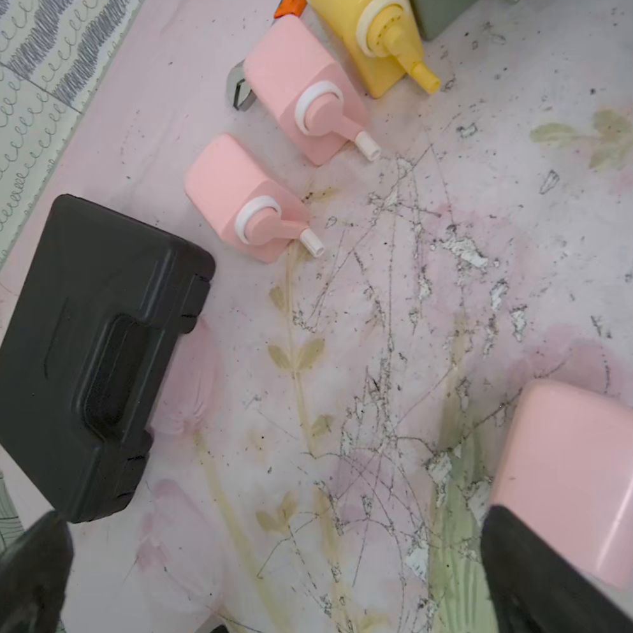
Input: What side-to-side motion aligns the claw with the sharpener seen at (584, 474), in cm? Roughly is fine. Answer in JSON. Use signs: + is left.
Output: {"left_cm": -12}
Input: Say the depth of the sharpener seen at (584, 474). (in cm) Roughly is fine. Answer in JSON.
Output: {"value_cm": 17}
